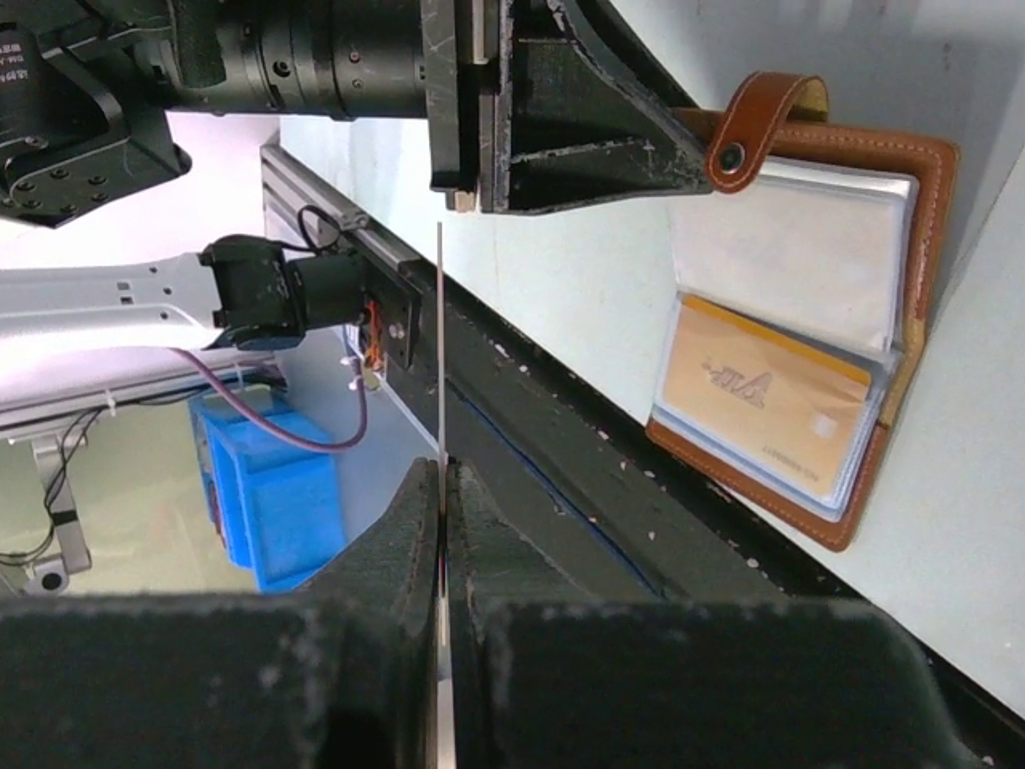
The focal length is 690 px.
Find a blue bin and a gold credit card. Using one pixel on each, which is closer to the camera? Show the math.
Blue bin: pixel (274, 481), depth ≈ 76.5 cm
Gold credit card: pixel (759, 388), depth ≈ 27.7 cm
Compare the depths: 27.7 < 76.5
Answer: gold credit card
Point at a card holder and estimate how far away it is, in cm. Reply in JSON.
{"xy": [769, 135], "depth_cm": 21.5}
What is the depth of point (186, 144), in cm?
78.3
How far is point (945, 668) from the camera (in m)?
0.245
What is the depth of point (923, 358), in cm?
22.8
